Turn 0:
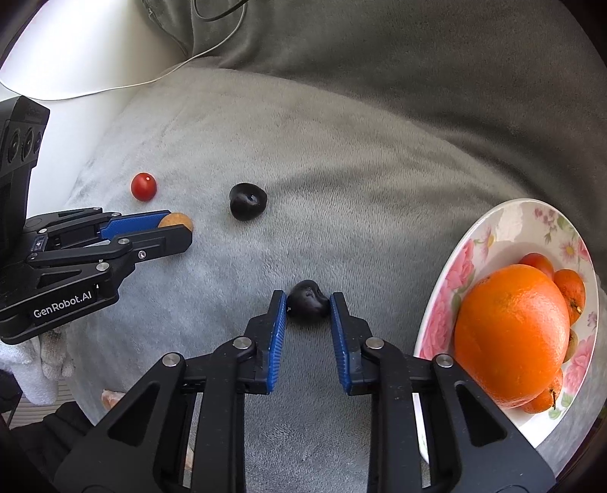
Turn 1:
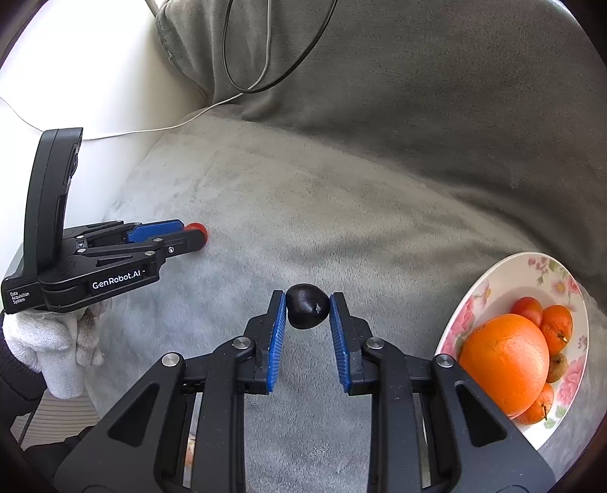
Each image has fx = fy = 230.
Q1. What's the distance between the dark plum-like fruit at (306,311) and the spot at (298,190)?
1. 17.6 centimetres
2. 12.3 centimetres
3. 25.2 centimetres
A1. 2

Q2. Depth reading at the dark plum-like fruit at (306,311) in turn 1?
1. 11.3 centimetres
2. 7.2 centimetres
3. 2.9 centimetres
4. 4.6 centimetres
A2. 1

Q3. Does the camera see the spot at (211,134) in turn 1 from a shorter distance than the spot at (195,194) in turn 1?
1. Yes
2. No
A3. 2

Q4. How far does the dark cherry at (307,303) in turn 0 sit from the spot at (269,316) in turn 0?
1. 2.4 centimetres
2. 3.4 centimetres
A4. 1

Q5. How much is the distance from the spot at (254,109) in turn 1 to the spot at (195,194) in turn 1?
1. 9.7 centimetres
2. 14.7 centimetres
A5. 2

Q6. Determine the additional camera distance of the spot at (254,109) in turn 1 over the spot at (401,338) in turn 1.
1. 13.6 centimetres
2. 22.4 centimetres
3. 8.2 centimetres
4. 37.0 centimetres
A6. 1

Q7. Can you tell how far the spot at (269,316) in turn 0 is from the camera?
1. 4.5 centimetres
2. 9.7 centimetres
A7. 2

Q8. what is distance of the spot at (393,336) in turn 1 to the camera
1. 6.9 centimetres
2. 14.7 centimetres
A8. 2

